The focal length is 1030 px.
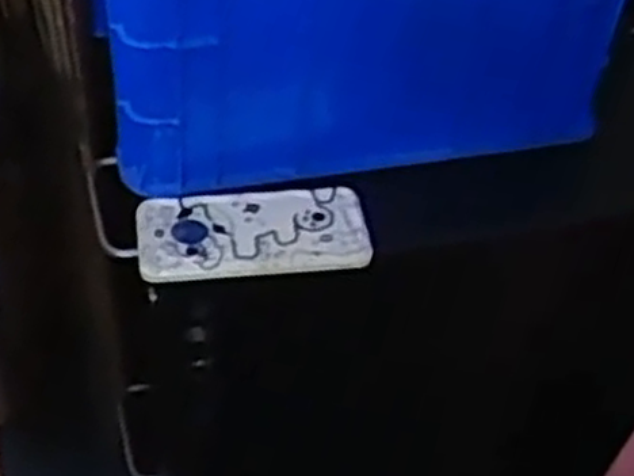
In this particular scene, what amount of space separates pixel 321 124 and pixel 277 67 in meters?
0.069

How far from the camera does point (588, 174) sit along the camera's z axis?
82.8cm

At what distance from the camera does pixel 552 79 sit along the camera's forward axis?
784 millimetres

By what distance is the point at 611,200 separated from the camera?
81.6 centimetres

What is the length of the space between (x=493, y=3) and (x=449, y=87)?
77 millimetres

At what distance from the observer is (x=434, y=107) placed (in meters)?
0.783

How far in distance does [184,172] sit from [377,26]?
0.183 metres

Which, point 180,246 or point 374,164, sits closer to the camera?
point 180,246

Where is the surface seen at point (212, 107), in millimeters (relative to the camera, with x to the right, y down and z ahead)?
(-76, -94, 743)

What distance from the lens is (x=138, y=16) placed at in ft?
2.222

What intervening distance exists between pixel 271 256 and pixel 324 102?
125 mm

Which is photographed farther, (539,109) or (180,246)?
(539,109)

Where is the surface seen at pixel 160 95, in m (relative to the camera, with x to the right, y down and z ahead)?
(-0.111, -0.101, 0.723)

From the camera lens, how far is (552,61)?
0.770m

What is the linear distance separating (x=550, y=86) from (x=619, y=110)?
165 mm

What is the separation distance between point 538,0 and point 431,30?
0.077 metres

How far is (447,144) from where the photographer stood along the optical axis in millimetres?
810

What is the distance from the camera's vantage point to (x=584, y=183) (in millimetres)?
821

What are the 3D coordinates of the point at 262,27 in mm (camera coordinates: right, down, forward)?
(-37, -142, 695)

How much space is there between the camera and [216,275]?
717 millimetres
